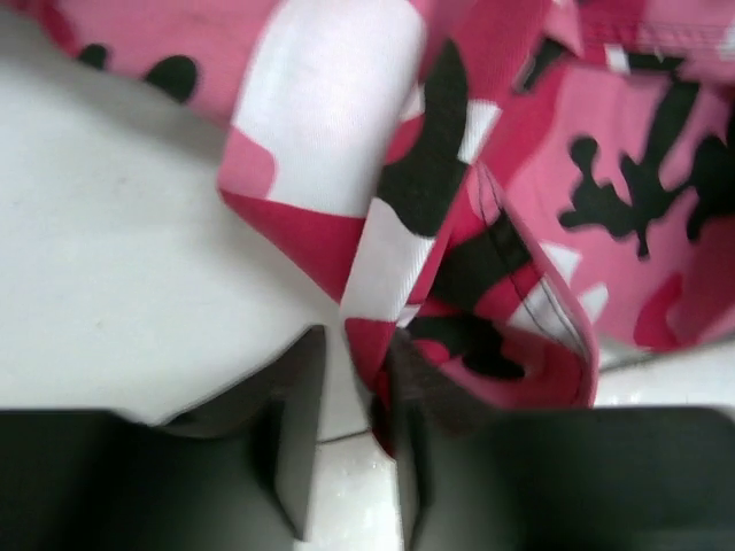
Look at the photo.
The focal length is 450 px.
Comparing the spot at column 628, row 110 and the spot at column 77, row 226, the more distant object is the spot at column 628, row 110.
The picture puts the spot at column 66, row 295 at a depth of 17.4 centimetres.
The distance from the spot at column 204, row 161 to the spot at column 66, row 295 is 7.5 centimetres.
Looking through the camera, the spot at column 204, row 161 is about 17.7 centimetres away.
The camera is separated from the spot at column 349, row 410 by 20.1 centimetres.
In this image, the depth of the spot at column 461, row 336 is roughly 17.7 centimetres.
